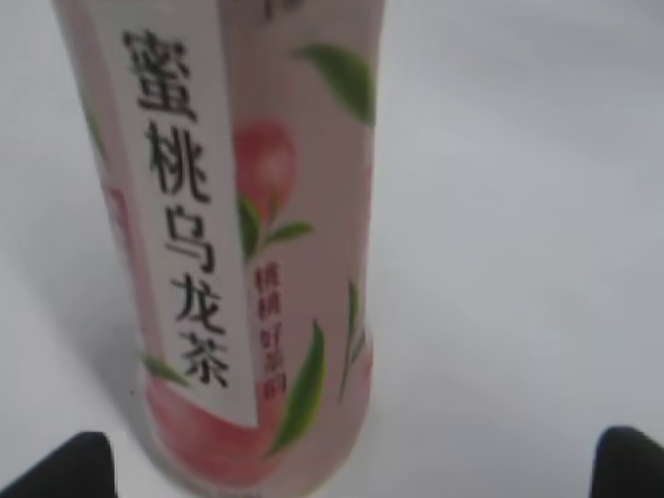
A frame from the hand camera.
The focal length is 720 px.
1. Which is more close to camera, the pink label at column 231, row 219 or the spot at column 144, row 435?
The pink label at column 231, row 219 is in front.
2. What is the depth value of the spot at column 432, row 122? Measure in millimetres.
346 millimetres from the camera.
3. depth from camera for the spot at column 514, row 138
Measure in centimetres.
The spot at column 514, row 138 sits about 33.6 centimetres away.
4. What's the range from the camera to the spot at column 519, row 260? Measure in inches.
10.7 inches, roughly.
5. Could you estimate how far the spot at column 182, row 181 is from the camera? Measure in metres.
Roughly 0.128 metres from the viewpoint.
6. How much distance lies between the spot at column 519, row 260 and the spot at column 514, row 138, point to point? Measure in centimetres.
That's roughly 8.7 centimetres.
